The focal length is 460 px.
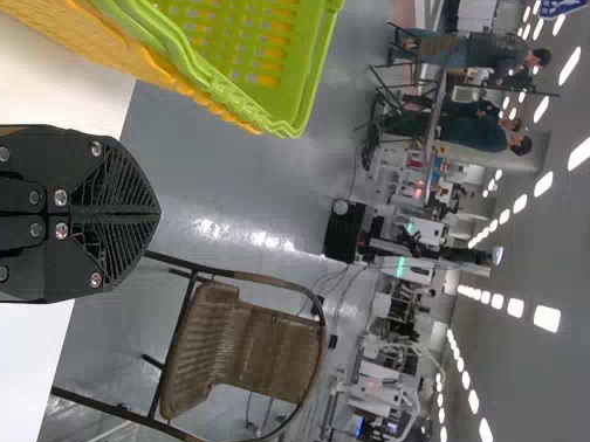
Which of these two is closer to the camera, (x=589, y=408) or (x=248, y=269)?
(x=248, y=269)

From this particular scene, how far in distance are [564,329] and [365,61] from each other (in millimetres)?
3633

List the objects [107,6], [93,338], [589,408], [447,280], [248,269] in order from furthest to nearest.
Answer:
[447,280], [589,408], [248,269], [93,338], [107,6]

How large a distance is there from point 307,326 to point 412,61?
415.7cm

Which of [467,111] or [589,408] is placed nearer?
[589,408]

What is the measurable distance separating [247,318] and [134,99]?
0.882 metres

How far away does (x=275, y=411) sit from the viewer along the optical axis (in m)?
4.268

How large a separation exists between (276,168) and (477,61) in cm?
299.8

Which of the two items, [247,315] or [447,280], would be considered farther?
[447,280]

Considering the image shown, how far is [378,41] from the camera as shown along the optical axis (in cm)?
468.3

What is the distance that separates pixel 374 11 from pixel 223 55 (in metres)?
4.340

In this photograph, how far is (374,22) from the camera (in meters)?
4.366

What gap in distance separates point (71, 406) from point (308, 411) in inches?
181.28

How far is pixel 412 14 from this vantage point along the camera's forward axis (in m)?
6.164

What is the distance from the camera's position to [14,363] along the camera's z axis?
1.467ft

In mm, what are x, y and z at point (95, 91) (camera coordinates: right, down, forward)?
(-200, -130, 458)

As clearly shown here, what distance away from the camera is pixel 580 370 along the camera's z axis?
175.57 inches

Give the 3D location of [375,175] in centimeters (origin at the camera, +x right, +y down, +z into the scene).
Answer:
(106.2, -60.2, 612.0)

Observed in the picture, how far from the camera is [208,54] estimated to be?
1.354 ft

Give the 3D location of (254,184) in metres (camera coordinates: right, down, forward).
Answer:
(-0.231, -0.213, 2.646)

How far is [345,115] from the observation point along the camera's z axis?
415.2 centimetres

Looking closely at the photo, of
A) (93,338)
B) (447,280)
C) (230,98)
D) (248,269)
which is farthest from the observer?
(447,280)

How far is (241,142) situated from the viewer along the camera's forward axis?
7.768 feet
